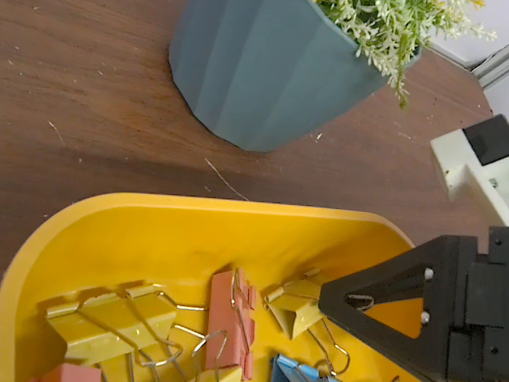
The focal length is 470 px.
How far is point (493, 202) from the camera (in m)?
0.26
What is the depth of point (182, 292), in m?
0.26
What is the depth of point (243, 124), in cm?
30.6
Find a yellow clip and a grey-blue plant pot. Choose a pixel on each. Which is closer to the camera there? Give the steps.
Yellow clip: pixel (113, 325), depth: about 21.1 cm
Grey-blue plant pot: pixel (268, 68), depth: about 26.4 cm
Depths: 21.1 < 26.4
Answer: yellow clip
